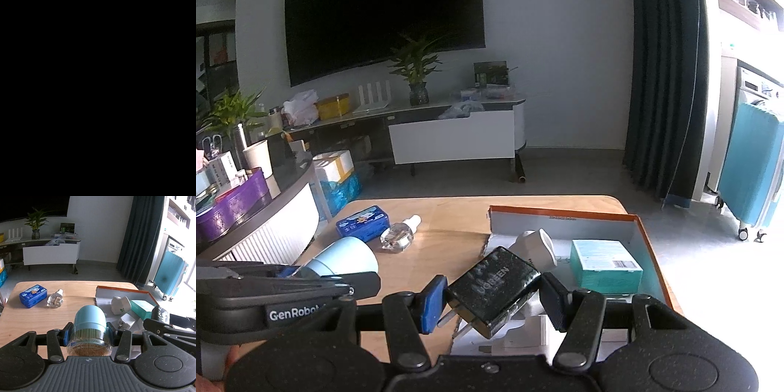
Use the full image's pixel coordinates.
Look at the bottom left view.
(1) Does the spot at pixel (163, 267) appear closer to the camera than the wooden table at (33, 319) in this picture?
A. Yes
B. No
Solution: B. No
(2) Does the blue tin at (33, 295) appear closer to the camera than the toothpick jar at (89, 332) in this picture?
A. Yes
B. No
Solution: B. No
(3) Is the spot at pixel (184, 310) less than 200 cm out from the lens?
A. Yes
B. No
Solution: A. Yes
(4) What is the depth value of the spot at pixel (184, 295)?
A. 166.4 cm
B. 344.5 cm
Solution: A. 166.4 cm
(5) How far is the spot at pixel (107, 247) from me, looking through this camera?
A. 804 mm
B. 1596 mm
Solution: B. 1596 mm
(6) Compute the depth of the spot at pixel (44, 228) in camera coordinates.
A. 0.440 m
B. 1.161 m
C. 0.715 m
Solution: B. 1.161 m
